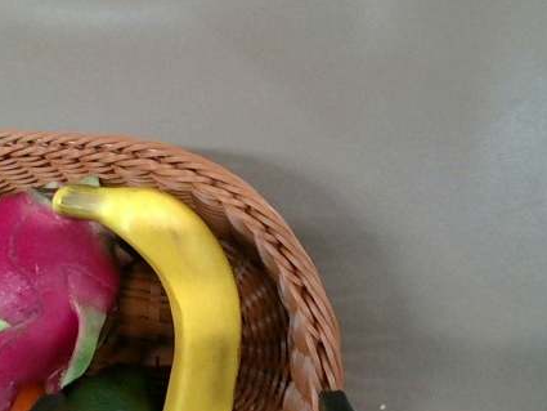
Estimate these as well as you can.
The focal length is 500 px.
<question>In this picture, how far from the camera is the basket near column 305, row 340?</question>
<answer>I'd estimate 23.7 cm.</answer>
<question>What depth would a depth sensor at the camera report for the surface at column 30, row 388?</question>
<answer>It's 26.7 cm away.</answer>
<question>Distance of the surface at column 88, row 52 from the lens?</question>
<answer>Close to 34.9 cm.</answer>
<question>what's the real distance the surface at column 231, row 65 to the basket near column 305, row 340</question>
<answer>Just about 18.3 cm.</answer>
